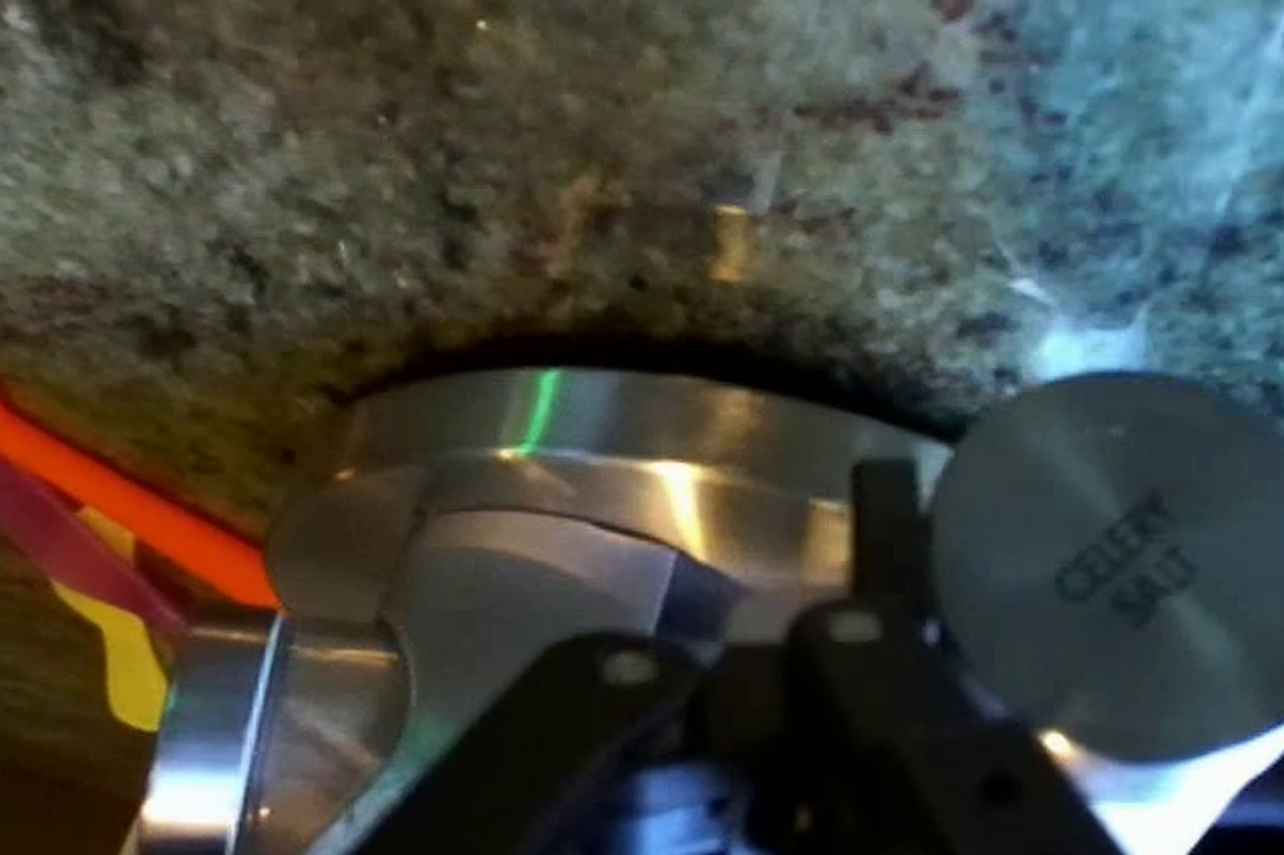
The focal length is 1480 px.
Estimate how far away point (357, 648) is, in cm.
24.8
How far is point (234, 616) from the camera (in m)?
0.249
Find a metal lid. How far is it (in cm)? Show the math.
Location: (1138, 524)
Endpoints: (1141, 375), (1141, 761)
Size in the image = 761 - 375 = 386 px
Physical size ≈ 4.0 cm
Distance from the camera = focal length × physical size / size in the image = 1480 × 4.0 / 386 = 15.3 cm
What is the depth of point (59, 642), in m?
0.457
